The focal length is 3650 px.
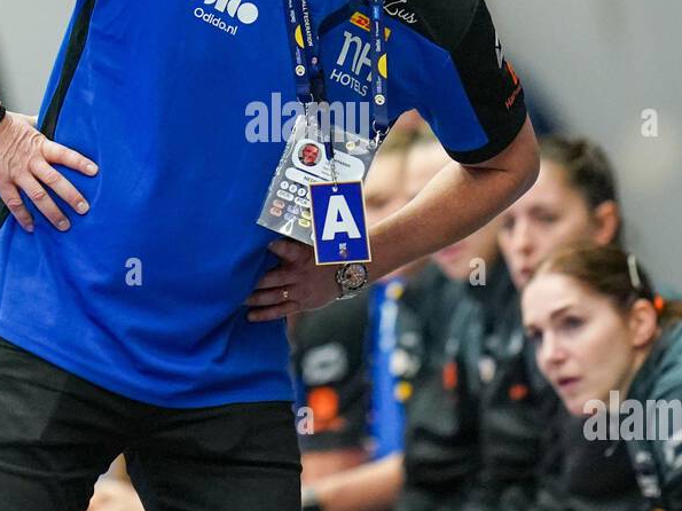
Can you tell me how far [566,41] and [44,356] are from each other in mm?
4032

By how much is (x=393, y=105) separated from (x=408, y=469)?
12.1 feet

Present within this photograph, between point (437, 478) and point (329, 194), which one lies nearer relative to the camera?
point (329, 194)

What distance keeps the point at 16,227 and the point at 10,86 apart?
4.03 m

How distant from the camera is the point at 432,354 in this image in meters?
8.60

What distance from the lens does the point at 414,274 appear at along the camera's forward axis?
8.96 meters

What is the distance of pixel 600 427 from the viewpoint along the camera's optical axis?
291 inches

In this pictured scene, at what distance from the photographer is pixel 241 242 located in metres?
4.46

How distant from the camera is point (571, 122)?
833cm

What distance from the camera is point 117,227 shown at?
435 centimetres

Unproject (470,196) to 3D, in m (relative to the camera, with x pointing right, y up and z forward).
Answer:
(0.17, 0.08, 4.93)

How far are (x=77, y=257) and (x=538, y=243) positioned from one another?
360 centimetres

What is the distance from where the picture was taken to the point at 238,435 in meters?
4.48

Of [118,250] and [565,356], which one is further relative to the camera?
[565,356]

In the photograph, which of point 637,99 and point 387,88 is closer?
point 387,88

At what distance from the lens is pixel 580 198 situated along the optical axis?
7801 millimetres

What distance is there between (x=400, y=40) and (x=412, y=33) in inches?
0.9

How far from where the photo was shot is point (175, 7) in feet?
14.3

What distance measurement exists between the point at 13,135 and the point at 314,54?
0.40 m

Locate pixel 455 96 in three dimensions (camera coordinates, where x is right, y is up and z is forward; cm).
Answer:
(15, 20, 471)

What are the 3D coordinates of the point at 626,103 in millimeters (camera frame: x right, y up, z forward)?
(642, 342, 8220)
